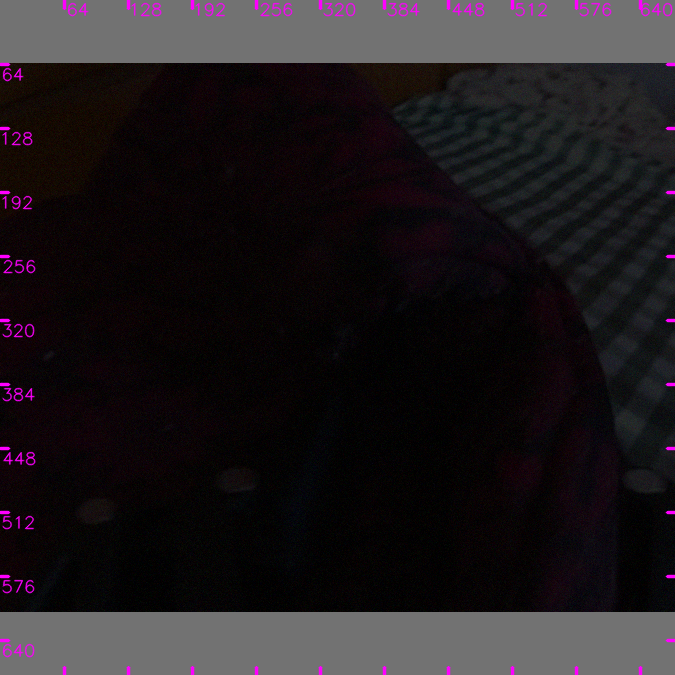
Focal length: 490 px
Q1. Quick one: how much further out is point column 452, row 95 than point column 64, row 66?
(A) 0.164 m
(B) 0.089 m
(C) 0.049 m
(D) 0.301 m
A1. D

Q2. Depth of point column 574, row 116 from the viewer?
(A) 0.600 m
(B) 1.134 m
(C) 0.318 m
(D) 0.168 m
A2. A

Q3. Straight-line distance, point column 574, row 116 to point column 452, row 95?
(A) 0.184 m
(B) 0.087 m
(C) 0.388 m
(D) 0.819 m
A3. A

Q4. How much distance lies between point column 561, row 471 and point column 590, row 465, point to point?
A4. 0.005 m

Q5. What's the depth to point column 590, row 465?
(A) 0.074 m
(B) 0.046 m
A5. A

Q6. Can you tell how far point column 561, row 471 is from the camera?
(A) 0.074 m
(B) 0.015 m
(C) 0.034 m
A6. A

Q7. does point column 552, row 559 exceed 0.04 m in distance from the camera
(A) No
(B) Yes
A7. B

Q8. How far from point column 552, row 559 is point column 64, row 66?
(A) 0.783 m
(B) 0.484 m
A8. B

